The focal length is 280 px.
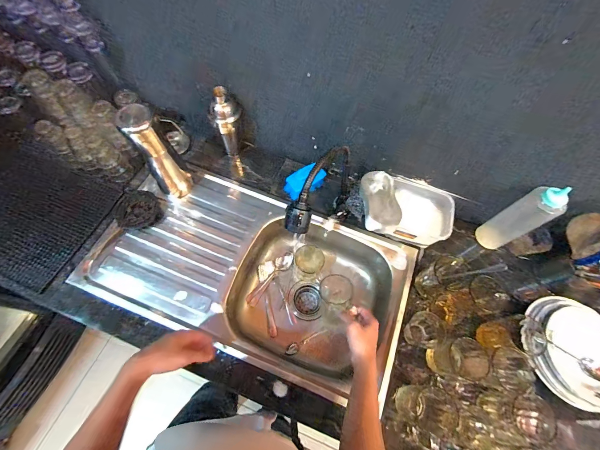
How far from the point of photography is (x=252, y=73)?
710mm

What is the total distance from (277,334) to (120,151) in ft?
2.051

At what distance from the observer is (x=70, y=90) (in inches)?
24.89

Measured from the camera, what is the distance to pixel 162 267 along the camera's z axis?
0.687 m

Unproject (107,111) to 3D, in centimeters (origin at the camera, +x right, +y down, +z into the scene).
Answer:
(-44.7, -26.3, 65.2)

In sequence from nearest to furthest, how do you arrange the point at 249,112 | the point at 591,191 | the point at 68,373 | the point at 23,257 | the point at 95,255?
the point at 591,191
the point at 95,255
the point at 249,112
the point at 23,257
the point at 68,373

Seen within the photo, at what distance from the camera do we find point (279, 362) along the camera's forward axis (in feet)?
2.070

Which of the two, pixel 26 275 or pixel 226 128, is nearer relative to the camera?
pixel 226 128

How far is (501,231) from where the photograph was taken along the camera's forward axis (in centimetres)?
69.2

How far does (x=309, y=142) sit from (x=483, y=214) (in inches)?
19.27

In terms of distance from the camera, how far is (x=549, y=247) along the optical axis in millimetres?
693

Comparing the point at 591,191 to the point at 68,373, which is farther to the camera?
the point at 68,373

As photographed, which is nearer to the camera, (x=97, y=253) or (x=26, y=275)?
(x=97, y=253)

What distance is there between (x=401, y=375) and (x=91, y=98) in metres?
0.960

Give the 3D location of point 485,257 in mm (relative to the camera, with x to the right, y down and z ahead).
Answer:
(505, 89, 764)

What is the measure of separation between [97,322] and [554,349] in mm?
1016

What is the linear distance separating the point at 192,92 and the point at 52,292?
1.990 ft

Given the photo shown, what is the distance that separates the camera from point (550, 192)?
1.879ft

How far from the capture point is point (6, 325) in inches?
40.14

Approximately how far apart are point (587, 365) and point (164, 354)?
839mm

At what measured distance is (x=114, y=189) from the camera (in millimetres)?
767

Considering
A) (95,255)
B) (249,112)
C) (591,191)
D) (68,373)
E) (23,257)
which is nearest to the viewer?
(591,191)

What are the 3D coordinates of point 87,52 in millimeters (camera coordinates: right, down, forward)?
(-539, -436, 711)
